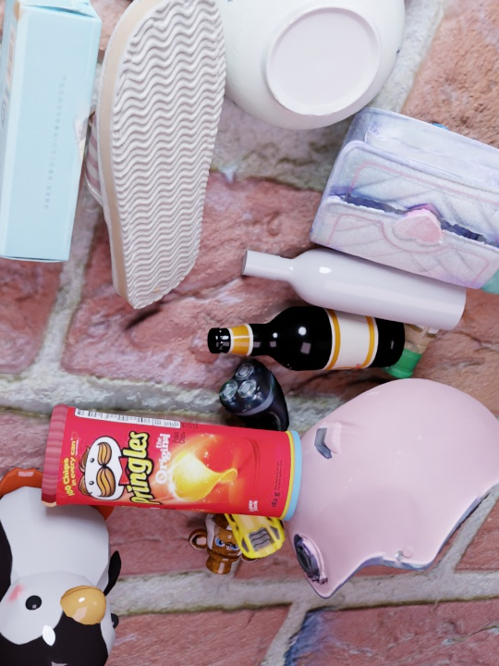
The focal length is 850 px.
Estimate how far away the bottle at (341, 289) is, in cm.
74.8
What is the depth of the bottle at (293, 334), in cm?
77.3
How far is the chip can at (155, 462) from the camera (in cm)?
74.5
